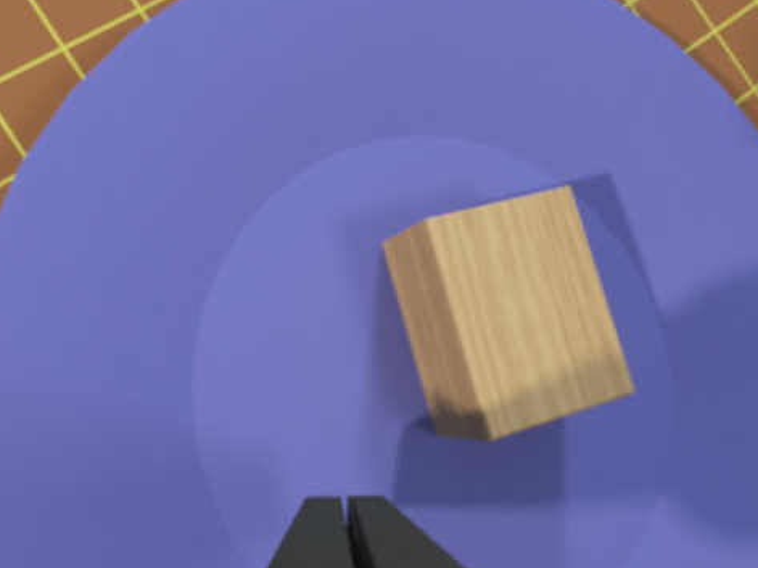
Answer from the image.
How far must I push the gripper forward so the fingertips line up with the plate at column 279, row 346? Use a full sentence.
In the pointing direction, the distance still to close between the jaws and the plate is 3.3 centimeters.
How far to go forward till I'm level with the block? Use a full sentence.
In the gripper's forward direction, the gap from the tips to the block measures 1.8 centimeters.
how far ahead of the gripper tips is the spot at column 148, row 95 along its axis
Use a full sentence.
Depth-wise, along the approach, the spot at column 148, row 95 lies in front of the fingers by 2.9 centimeters.
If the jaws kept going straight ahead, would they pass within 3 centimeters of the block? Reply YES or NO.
NO
